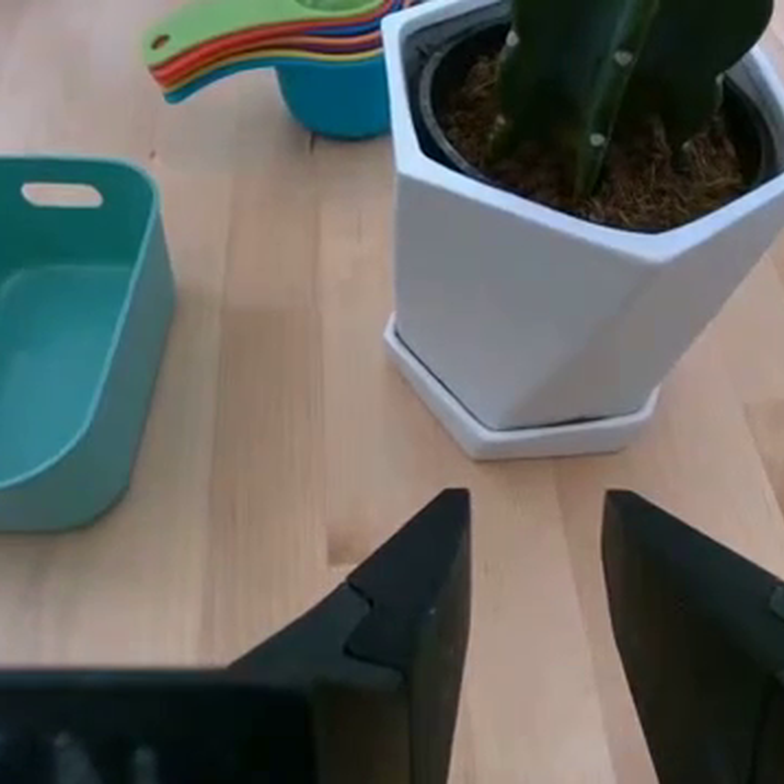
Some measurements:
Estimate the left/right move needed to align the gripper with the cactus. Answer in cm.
2.2 cm right.
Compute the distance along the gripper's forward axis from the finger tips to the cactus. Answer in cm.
10.3 cm.
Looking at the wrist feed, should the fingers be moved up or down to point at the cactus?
Up.
